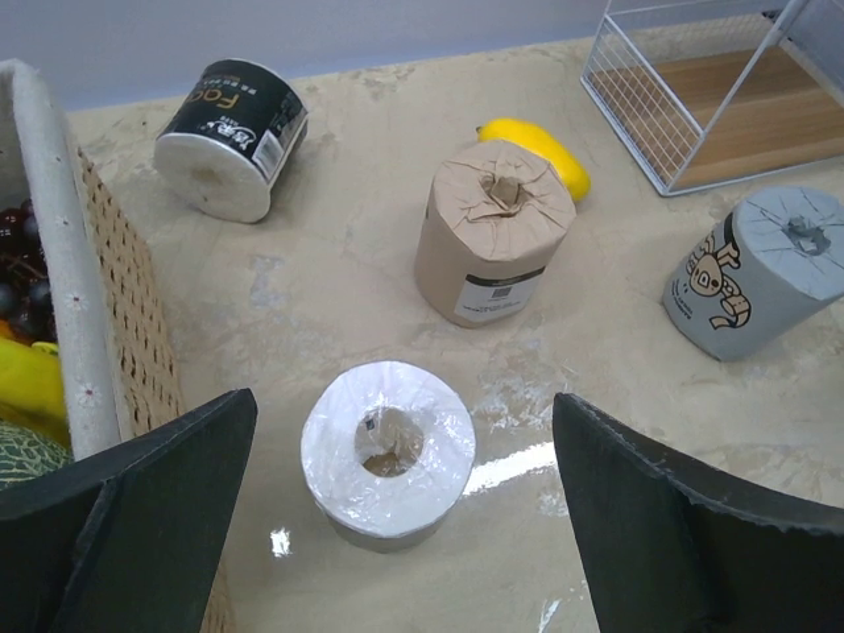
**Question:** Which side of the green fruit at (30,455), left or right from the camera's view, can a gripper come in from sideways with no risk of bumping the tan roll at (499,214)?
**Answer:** left

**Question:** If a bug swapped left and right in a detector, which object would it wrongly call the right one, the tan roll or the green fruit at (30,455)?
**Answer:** the green fruit

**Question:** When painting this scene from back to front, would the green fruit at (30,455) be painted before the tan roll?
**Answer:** no

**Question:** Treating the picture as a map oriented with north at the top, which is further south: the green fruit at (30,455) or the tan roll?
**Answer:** the green fruit

